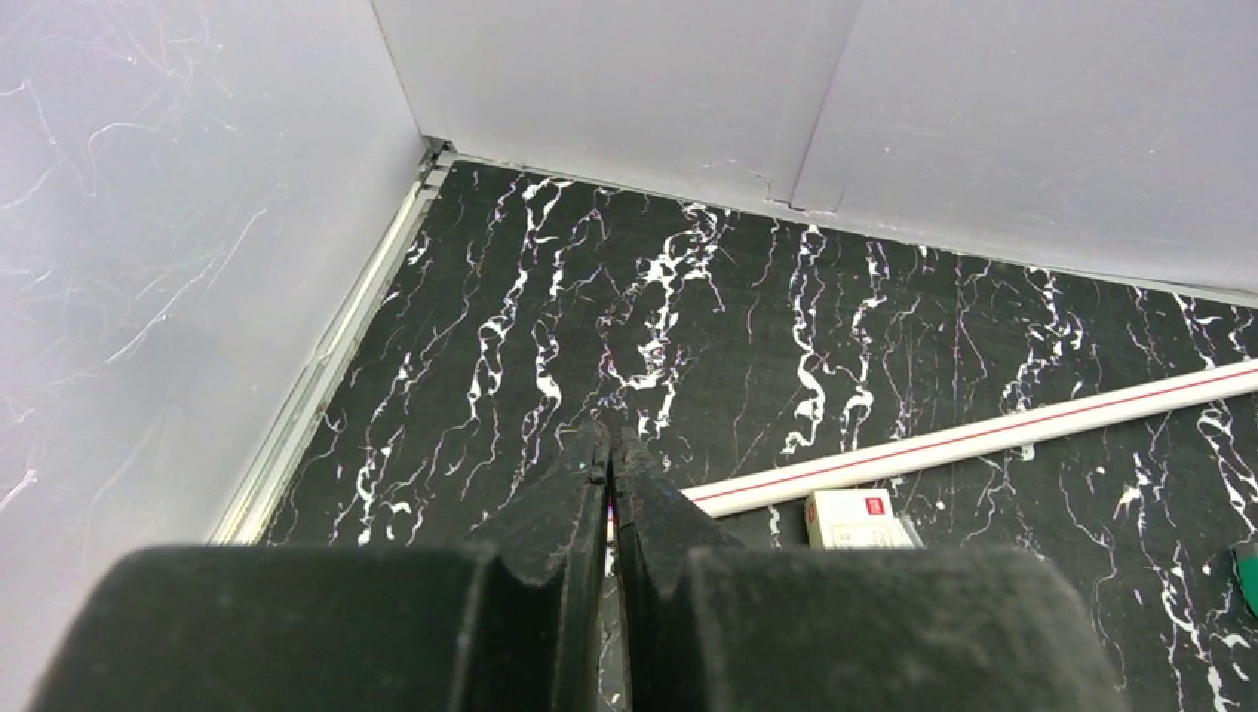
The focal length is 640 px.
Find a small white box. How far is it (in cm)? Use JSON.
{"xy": [849, 518], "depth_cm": 44.7}
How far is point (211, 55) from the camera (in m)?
0.416
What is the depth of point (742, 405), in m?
0.533
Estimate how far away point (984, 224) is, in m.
0.588
